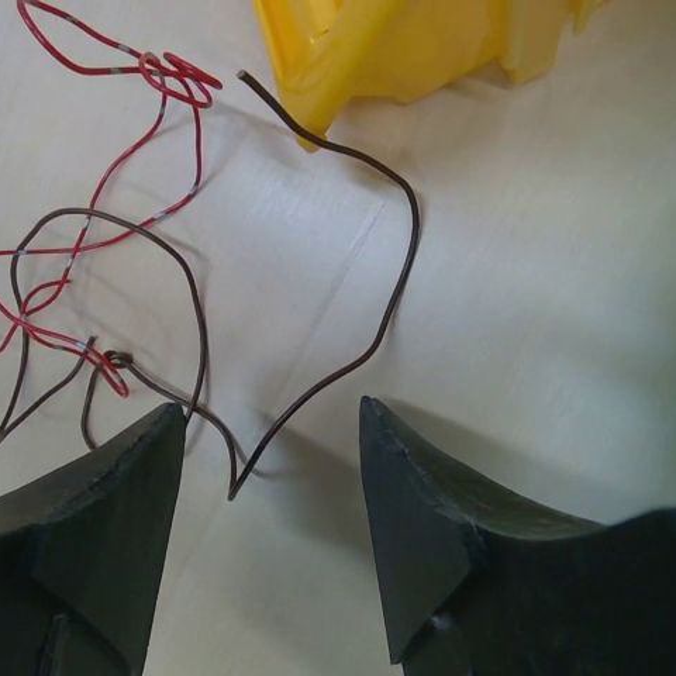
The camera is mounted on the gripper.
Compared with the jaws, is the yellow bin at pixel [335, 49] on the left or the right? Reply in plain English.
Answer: The yellow bin? right.
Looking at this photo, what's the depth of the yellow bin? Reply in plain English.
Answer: About 10.7 cm.
